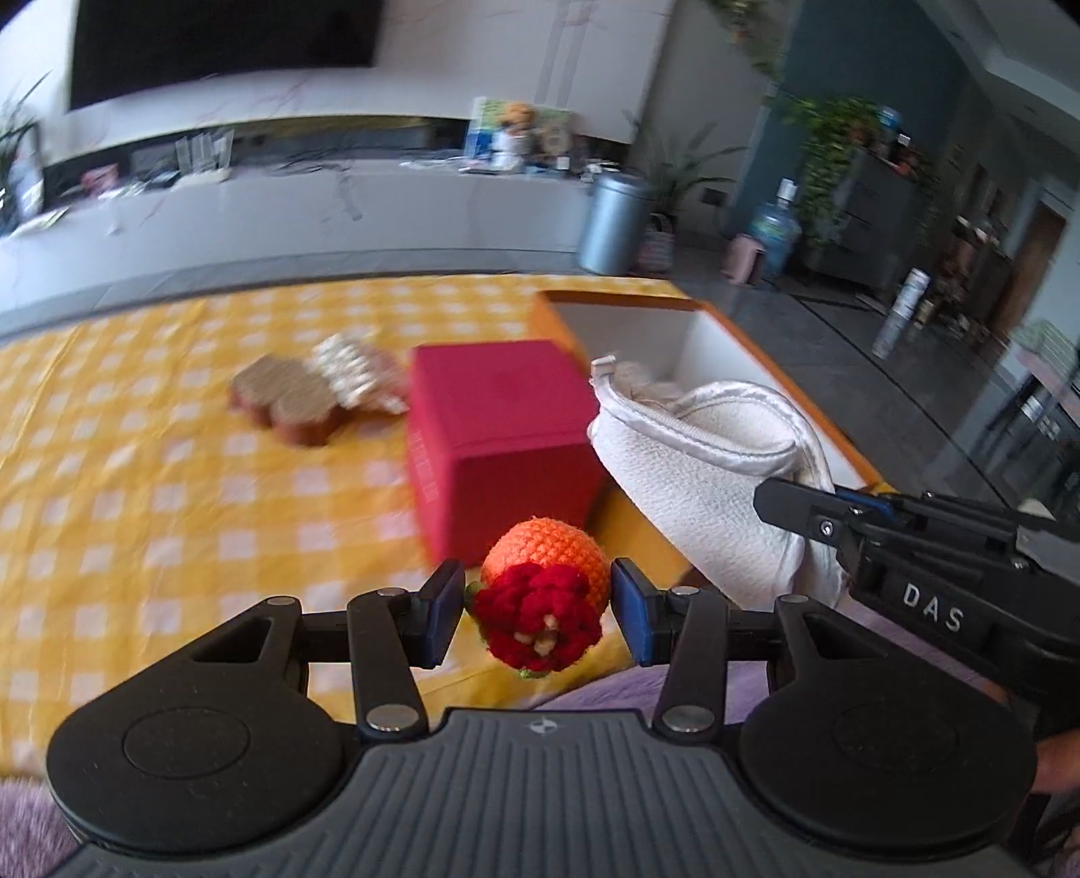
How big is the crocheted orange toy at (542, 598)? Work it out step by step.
Real size ≈ 4.1 cm
Opposite edges: (501, 660), (586, 534)
Size in pixels = √((586 - 501)² + (660 - 534)²) = 152 px
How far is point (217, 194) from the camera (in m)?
1.236
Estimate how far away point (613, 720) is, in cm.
6.1
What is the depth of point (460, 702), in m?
0.280
